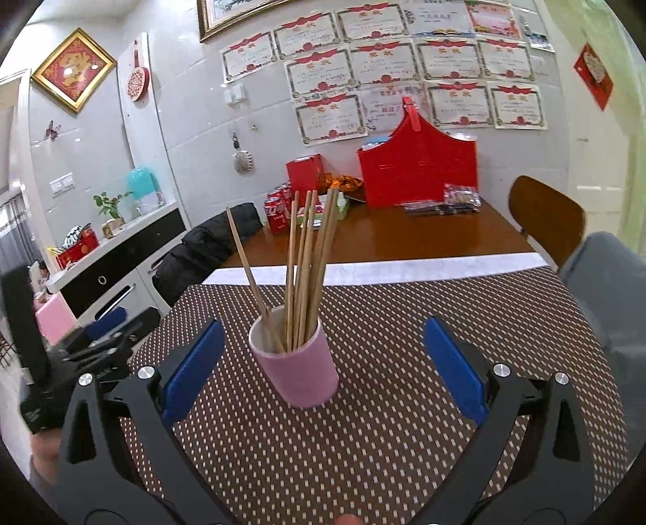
### Looking at this photo, is pixel (340, 92) or pixel (147, 185) farther from where the picture was taken? Answer in JSON.
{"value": "pixel (147, 185)"}

### What's the camera depth reading for the dotted mat at pixel (363, 424)? (in meters) Answer in JSON.
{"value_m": 0.229}

### Locate a pink cup with one point. Answer in JSON.
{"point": [300, 366]}

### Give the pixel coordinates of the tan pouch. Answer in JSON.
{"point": null}

### Locate the wooden table and estimate the distance from the camera (meters). Answer in JSON.
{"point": [403, 238], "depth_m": 0.606}

